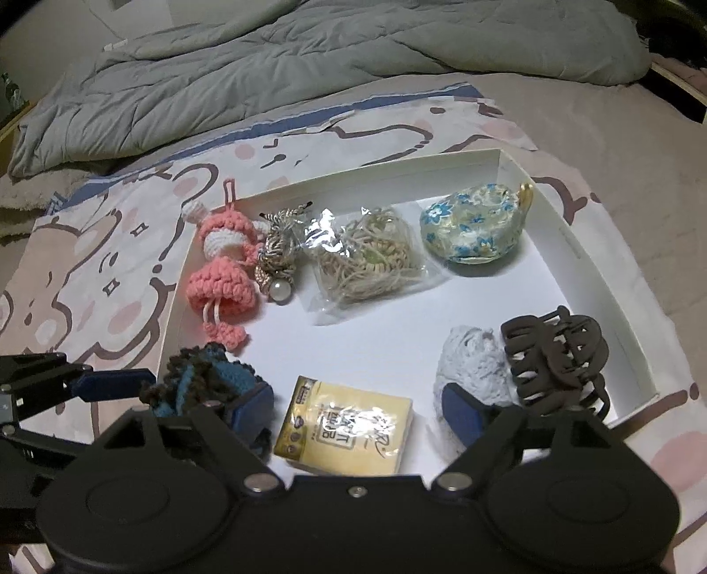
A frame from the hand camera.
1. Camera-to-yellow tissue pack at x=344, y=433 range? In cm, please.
17.6
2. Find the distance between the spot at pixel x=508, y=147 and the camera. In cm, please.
33.4
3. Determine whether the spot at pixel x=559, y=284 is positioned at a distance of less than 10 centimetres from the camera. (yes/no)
No.
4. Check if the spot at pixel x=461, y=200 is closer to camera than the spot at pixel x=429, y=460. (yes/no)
No.
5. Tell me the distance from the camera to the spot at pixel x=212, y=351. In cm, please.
20.5
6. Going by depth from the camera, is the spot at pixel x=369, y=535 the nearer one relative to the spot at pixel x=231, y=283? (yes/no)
Yes.
